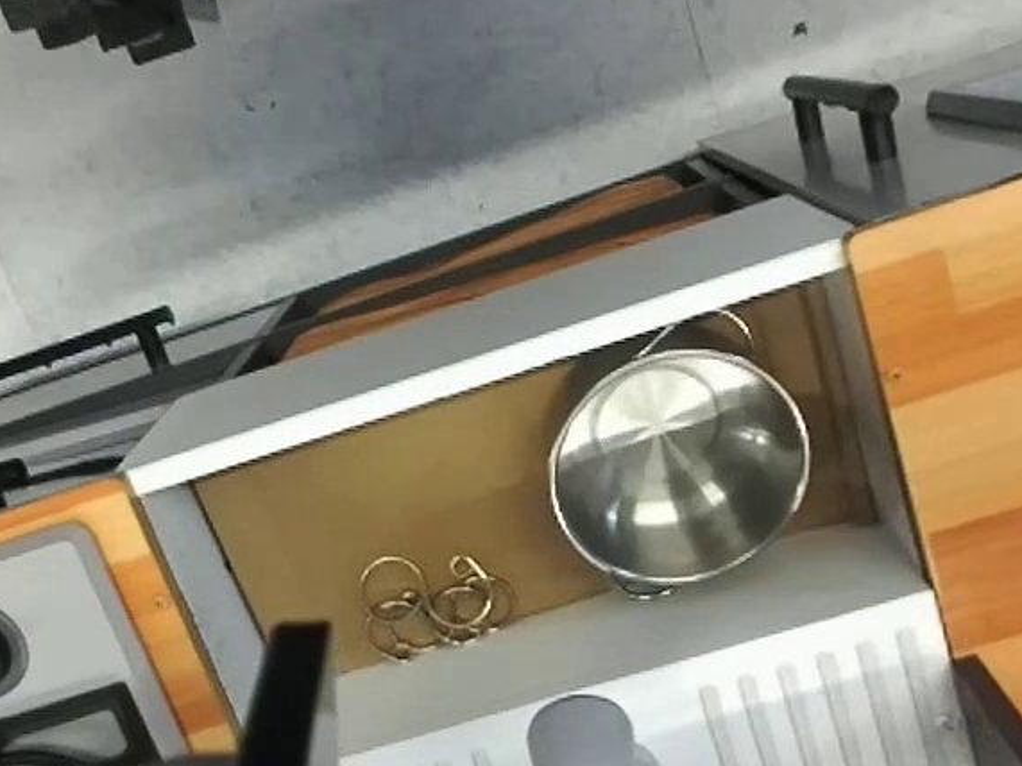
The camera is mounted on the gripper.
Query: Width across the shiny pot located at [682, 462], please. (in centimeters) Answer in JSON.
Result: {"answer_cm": 12.2}
